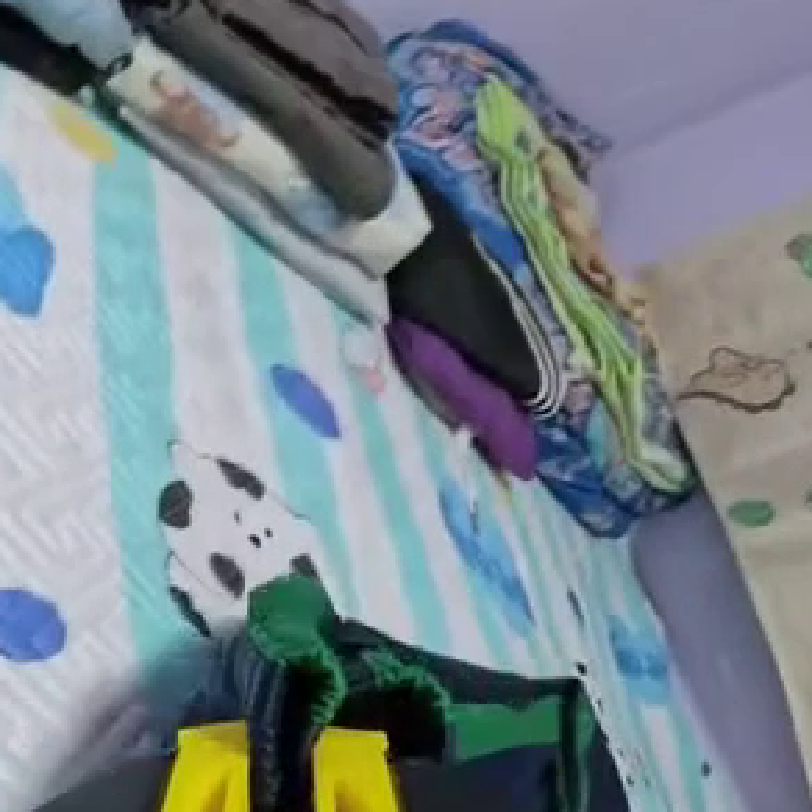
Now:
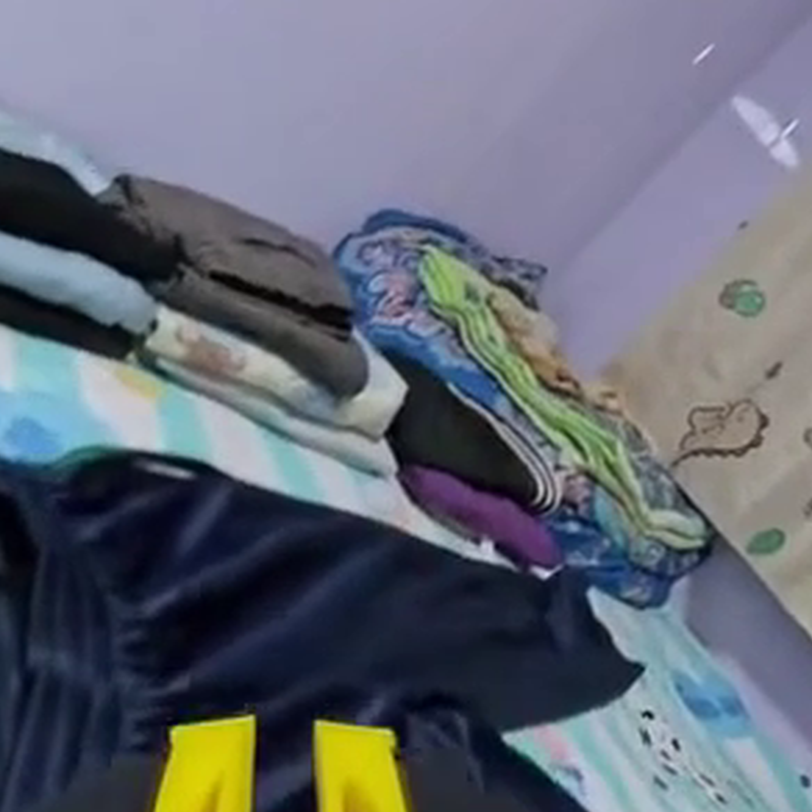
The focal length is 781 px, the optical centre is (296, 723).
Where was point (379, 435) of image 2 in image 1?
[380, 273]
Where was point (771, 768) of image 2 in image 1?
[677, 747]
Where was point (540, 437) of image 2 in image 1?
[556, 326]
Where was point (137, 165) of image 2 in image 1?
out of view
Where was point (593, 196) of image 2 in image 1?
[684, 88]
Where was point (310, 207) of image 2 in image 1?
out of view
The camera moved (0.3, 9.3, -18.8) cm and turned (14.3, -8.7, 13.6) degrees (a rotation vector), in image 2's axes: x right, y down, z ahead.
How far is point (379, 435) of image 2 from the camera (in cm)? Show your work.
Match in image 1: (380, 273)
Lens distortion: too large to triangulate
Estimated depth ≈ 105.7 cm
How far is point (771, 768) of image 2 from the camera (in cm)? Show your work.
Match in image 1: (677, 747)
Lens distortion: too large to triangulate
Estimated depth ≈ 150.8 cm
